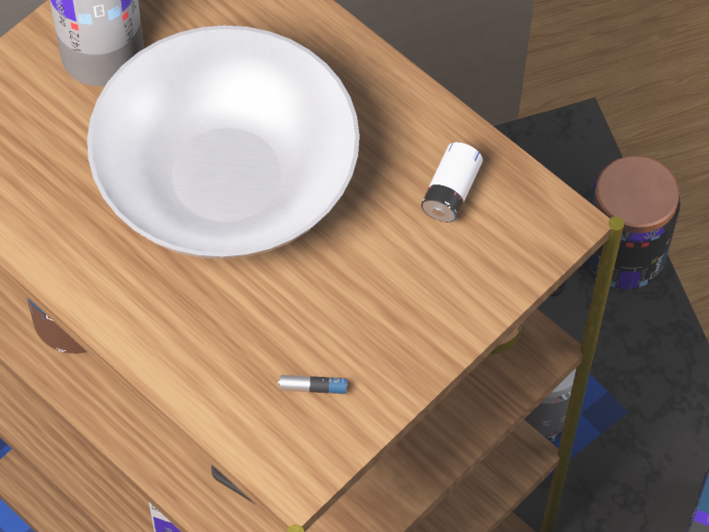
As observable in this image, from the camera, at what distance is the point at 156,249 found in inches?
59.68

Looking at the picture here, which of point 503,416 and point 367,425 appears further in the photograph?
point 503,416

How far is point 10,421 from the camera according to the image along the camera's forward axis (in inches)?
73.93

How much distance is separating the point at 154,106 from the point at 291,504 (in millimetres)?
307

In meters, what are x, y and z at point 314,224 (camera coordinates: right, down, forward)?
(-0.027, -0.027, 1.467)

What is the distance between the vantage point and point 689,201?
10.928 ft

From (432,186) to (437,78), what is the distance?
3.334 feet

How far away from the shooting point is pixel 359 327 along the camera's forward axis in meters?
1.489

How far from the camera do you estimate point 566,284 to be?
2.184 meters

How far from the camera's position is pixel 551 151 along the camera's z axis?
225.8cm

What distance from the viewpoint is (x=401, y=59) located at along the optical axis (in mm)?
1593

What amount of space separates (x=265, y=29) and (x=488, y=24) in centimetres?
88.6

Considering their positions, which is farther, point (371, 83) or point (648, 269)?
point (648, 269)

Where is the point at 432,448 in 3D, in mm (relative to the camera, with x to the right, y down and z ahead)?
(58, 136, 1658)

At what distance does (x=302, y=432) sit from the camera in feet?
4.762

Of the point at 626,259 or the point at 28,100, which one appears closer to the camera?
the point at 28,100

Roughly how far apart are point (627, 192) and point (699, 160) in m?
1.304

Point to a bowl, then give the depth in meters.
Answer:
[223,141], 1.553 meters
